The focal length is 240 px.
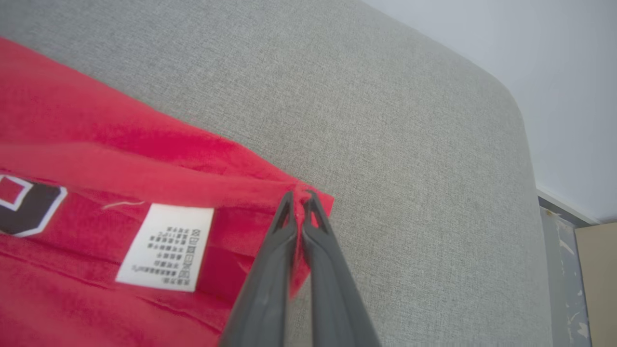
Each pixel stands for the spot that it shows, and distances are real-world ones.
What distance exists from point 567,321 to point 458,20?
2.741ft

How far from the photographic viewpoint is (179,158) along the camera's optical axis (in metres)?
0.148

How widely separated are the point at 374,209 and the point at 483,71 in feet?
1.087

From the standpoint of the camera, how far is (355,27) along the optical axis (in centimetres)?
25.5

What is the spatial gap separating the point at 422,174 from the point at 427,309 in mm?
109

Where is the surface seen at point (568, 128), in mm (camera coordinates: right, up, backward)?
(587, 144, -504)

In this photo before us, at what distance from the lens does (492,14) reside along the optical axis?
0.390 meters

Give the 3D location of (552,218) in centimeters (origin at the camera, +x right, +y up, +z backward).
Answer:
(79.0, -8.6, -73.3)

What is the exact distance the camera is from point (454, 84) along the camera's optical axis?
0.281 m

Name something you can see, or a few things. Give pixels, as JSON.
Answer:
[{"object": "white care label", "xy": [167, 246]}, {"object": "beige panel", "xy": [597, 285]}]

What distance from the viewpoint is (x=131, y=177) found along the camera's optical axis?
0.133 metres

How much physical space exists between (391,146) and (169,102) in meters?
0.175

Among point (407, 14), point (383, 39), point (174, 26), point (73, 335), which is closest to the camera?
point (73, 335)

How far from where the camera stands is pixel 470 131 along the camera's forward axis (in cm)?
25.6

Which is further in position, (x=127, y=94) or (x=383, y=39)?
(x=383, y=39)

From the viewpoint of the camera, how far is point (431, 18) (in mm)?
421

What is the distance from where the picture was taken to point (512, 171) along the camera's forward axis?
0.262 meters

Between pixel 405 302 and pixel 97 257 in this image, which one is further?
pixel 405 302
